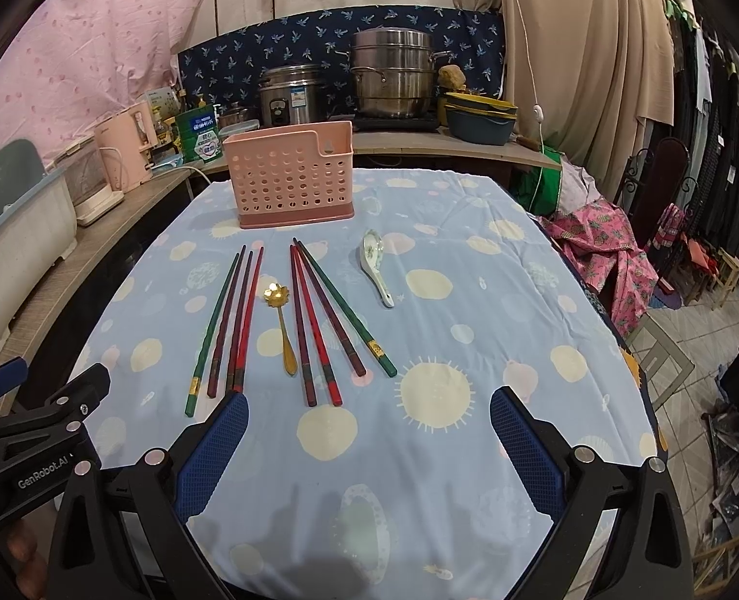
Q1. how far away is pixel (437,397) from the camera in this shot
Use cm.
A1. 23.6 cm

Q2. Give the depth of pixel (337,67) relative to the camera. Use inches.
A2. 38.8 in

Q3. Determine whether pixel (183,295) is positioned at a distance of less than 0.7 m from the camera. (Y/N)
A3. Y

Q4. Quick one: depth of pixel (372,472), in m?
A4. 0.191 m

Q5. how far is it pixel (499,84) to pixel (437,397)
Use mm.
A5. 1261 mm

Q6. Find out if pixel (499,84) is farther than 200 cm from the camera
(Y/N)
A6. N

